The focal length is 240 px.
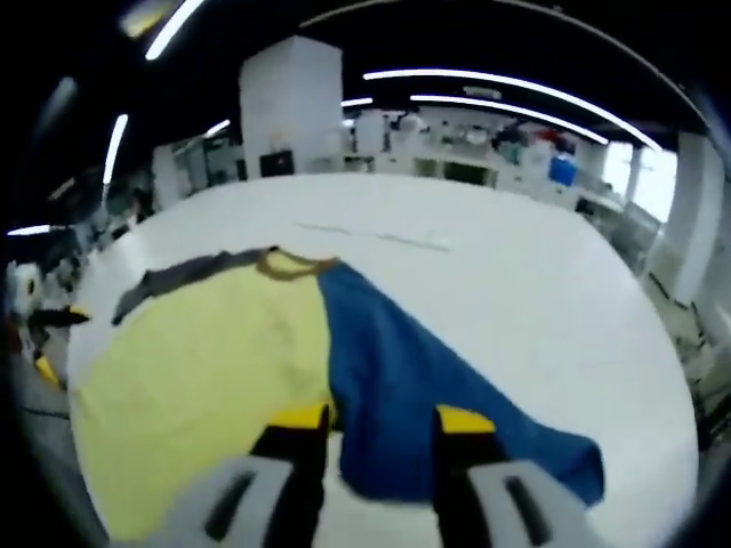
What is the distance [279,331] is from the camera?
214 mm

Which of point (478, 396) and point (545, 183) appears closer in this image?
point (478, 396)

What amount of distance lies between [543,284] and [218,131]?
5.696 meters

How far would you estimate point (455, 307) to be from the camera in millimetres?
245

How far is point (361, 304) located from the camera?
244mm

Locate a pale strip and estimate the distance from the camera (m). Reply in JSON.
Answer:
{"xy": [377, 238], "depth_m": 0.390}

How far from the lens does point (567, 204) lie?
1.486m

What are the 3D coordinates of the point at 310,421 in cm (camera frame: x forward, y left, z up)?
(8.6, 2.6, -5.3)

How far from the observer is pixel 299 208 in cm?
56.0

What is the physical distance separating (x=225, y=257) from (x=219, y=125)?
5346 millimetres

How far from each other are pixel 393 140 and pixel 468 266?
2118 millimetres

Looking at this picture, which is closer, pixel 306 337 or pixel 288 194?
pixel 306 337

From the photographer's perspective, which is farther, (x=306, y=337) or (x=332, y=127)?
(x=332, y=127)

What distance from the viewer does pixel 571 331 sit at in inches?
7.95

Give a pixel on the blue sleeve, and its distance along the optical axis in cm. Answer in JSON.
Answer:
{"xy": [388, 365], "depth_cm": 17.9}

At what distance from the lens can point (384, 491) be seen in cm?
10.7

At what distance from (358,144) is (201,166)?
412.1cm

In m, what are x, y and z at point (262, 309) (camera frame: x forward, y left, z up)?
(0.241, 0.123, -0.019)

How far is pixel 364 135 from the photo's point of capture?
1887 mm
